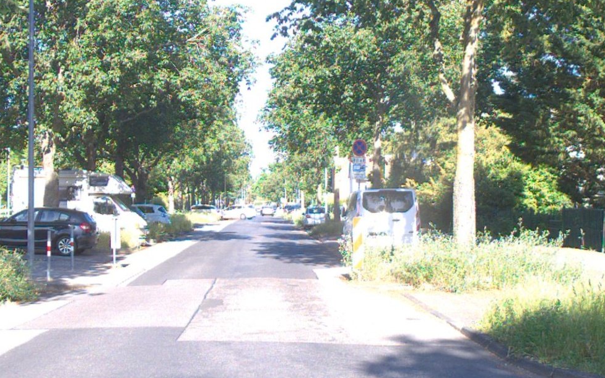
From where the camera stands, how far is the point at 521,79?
2889 cm

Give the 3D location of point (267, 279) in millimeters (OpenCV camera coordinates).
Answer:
(-735, 1825, 21057)

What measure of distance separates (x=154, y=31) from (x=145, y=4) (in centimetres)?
203

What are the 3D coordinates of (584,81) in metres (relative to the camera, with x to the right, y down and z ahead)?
(7.65, -2.80, 27.52)

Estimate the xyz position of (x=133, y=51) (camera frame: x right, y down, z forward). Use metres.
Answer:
(-5.83, -4.53, 34.34)

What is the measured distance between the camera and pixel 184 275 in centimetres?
2224

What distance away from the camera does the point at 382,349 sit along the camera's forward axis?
1121 cm

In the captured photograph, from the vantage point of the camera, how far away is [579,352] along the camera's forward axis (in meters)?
9.81

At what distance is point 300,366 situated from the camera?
9.68 m

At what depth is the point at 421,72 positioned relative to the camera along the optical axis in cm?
3382

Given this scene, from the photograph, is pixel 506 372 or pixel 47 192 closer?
pixel 506 372

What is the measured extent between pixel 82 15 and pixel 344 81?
37.0ft

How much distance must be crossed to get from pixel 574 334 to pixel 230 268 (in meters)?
14.8

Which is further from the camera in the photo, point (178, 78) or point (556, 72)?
point (178, 78)

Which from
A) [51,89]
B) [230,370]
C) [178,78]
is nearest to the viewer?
[230,370]

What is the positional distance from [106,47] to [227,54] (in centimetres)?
586

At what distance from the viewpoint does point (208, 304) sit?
52.9 feet

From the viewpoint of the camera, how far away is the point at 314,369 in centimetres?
949

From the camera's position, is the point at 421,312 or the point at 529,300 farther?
the point at 421,312

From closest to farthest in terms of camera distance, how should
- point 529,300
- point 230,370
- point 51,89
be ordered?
point 230,370
point 529,300
point 51,89

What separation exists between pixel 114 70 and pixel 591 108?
1586 cm

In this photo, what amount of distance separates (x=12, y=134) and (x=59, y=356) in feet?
98.9

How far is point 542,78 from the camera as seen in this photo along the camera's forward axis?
92.5 ft
